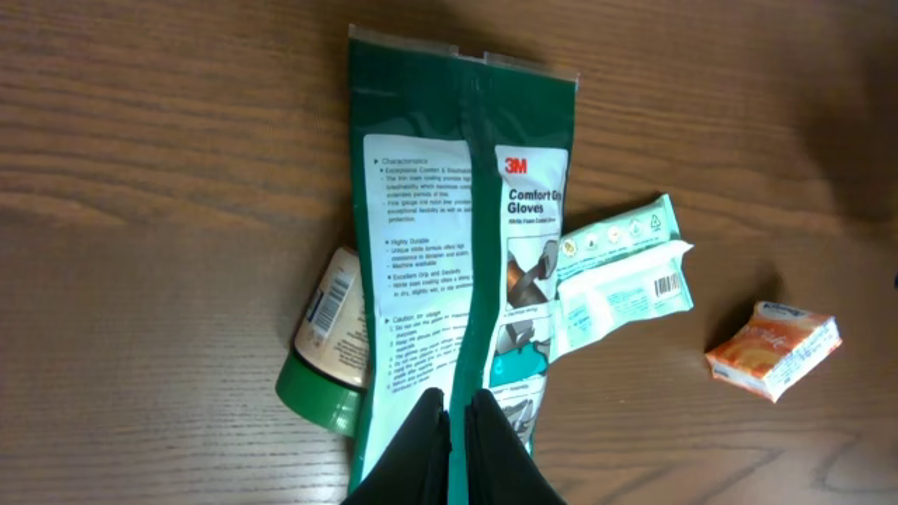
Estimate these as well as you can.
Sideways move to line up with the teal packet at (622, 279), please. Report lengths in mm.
Right: 114 mm.

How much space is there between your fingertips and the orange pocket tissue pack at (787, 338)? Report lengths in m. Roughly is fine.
0.32 m.

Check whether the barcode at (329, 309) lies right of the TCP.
Nope.

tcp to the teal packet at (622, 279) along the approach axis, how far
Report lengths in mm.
195 mm.

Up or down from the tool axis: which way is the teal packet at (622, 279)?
Down.

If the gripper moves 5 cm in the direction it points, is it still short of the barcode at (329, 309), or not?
Yep.

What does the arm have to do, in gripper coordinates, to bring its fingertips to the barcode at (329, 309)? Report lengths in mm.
Left: 59 mm; down: 50 mm; forward: 116 mm.

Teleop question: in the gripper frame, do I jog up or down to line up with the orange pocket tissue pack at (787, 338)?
Down.

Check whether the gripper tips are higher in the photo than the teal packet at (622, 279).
Nope.

